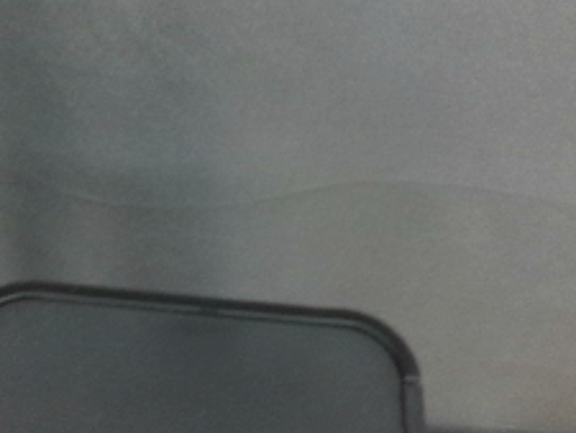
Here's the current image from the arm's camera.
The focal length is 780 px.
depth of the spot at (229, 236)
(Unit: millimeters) about 390 millimeters
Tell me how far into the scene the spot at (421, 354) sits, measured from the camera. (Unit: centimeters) about 47.6 centimeters
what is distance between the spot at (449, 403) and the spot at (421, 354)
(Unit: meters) about 0.057 meters
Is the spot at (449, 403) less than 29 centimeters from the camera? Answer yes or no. no
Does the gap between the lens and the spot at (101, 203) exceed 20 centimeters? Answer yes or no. yes
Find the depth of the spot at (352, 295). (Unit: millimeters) about 434 millimeters
